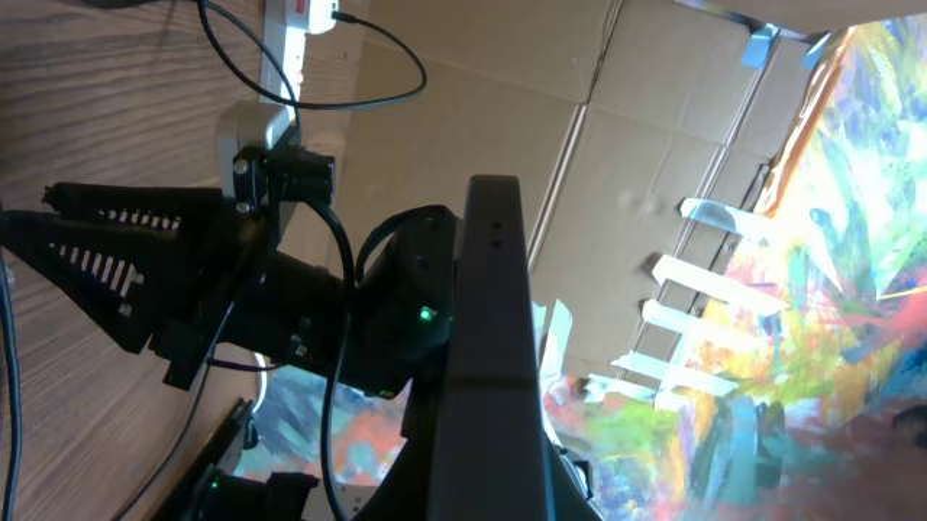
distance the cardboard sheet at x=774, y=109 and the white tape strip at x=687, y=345 about 548 mm
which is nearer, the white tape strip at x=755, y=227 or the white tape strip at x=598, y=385 the white tape strip at x=755, y=227
